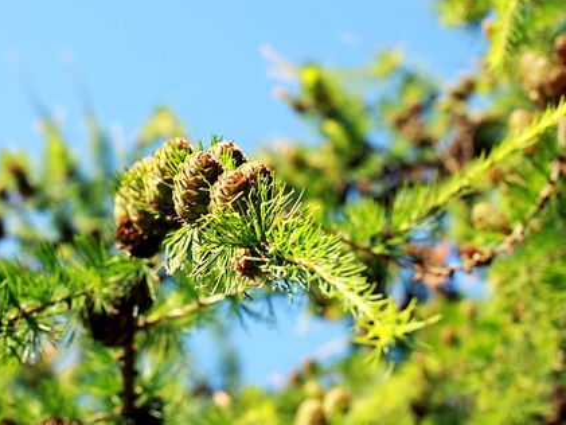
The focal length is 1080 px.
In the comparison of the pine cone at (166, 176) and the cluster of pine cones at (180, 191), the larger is the cluster of pine cones.
